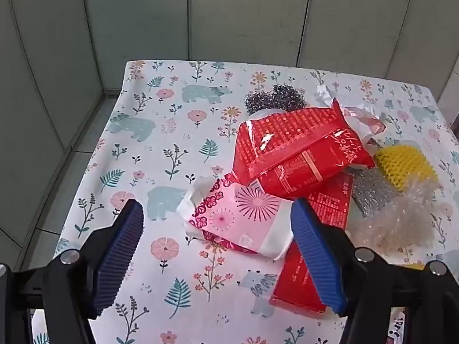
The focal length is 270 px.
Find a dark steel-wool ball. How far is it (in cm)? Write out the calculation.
Location: (278, 99)
Opposite edges: (244, 101), (303, 95)
Apparent size = sqrt((303 - 244)^2 + (101 - 95)^2) = 59 px
Physical size: about 7.0 cm
Depth = focal length * physical size / apparent size = 270 * 7.0 / 59 = 32.0 cm
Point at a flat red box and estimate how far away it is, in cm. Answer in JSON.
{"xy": [294, 282], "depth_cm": 16.2}
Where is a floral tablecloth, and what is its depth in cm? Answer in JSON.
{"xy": [151, 152], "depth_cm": 28.0}
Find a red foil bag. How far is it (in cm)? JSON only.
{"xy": [296, 150], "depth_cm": 20.9}
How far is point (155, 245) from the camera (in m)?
0.20
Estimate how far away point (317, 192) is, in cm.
22.1
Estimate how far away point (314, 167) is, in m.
0.20
